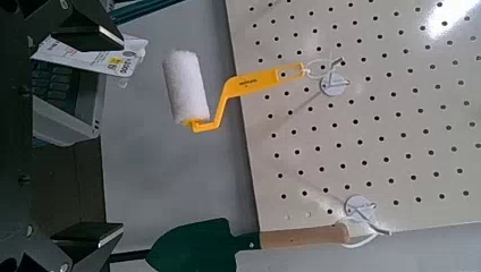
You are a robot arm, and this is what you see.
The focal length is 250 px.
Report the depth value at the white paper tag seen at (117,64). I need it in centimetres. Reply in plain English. By my estimate, the white paper tag seen at (117,64) is 21.3 centimeters from the camera.
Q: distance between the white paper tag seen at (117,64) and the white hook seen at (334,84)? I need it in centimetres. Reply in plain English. Measured in 3D, the distance from the white paper tag seen at (117,64) to the white hook seen at (334,84) is 27.7 centimeters.
